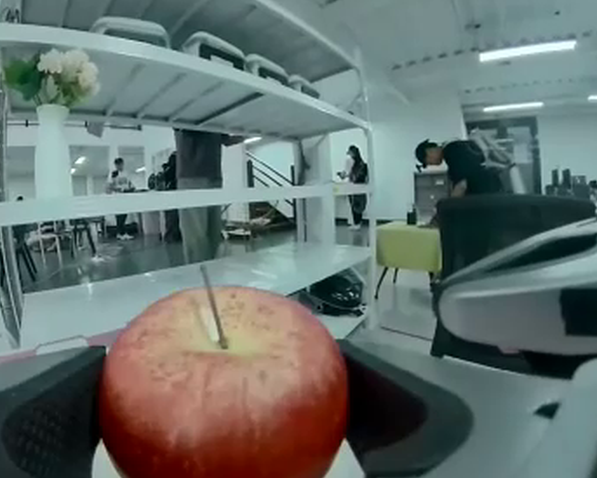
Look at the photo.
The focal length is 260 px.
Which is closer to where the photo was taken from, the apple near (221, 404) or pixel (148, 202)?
The apple near (221, 404) is nearer.
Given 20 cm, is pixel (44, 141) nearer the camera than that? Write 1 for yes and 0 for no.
0
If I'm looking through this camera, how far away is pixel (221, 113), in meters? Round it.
Pixel (221, 113) sits about 1.20 m away.
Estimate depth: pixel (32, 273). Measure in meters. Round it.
About 1.71 m from the camera.
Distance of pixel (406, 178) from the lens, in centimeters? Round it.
It's about 526 cm away.
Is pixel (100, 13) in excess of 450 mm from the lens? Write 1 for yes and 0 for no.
1
